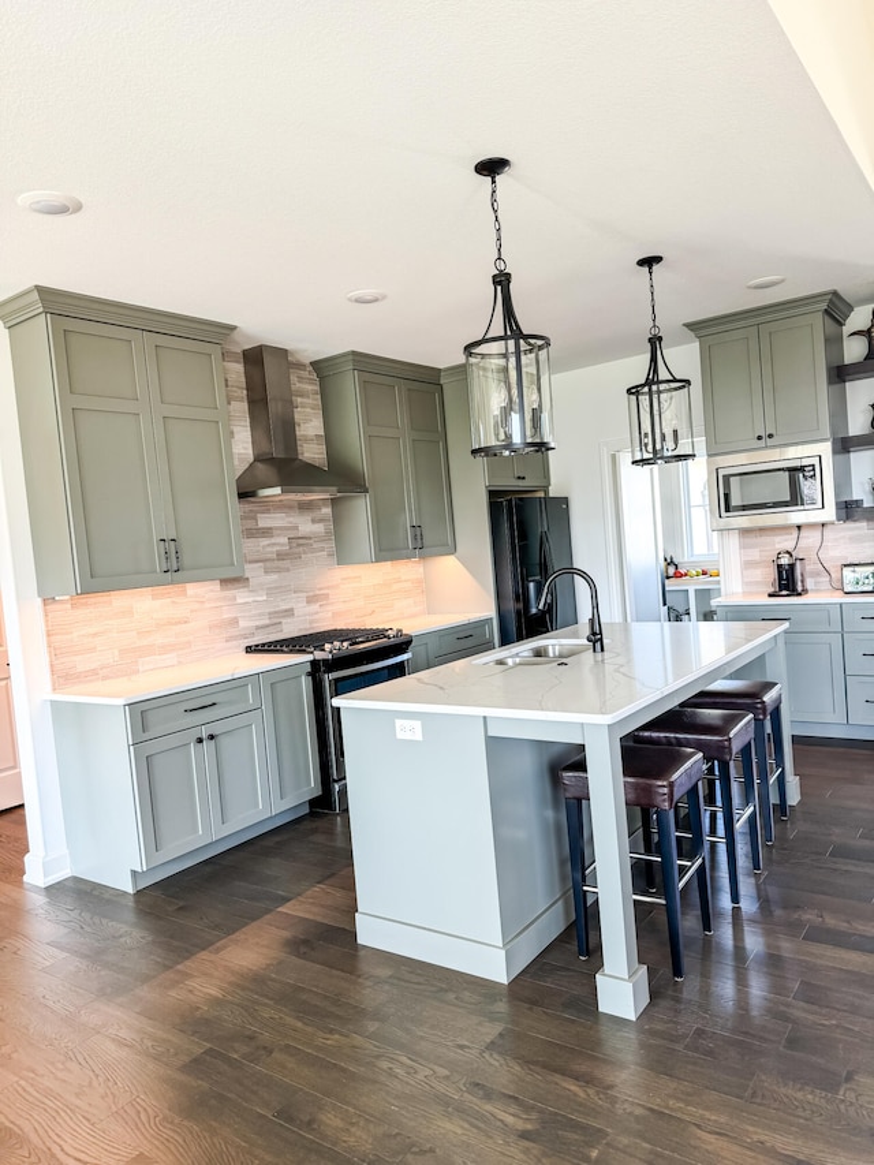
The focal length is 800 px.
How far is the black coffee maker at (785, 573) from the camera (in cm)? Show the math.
Edges: (787, 549), (787, 596)
Real span: about 30.1 cm
Apparent span = 596 - 549 = 47 px
Depth = focal length * real span / apparent span = 800 * 30.1 / 47 = 512.3 cm
